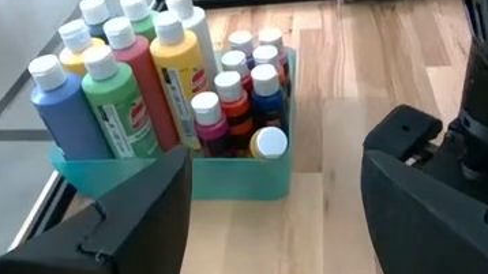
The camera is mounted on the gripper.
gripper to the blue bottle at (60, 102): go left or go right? Left.
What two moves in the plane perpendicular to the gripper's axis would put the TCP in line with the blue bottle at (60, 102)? 176 mm left, 85 mm down.
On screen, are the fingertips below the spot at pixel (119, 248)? No.
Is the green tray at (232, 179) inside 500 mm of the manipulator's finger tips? Yes.
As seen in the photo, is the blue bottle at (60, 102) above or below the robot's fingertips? Above.
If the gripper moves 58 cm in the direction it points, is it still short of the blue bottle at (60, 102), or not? No.
